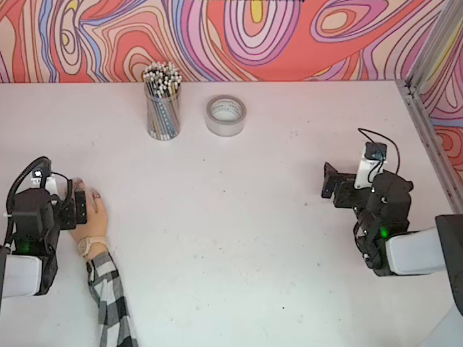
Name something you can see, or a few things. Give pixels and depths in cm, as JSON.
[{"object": "metal pencil cup", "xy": [163, 83], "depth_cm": 98.5}]
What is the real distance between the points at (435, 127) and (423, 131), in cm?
6.9
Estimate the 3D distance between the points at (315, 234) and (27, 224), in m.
0.585
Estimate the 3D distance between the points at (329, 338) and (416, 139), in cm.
55.1
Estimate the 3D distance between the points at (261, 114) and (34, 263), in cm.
68.0
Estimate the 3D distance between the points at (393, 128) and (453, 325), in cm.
65.9
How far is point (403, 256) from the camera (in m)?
0.686
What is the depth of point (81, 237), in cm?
90.5
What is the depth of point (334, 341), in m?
0.832
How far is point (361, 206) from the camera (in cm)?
84.5
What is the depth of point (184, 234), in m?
0.959
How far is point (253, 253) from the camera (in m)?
0.938
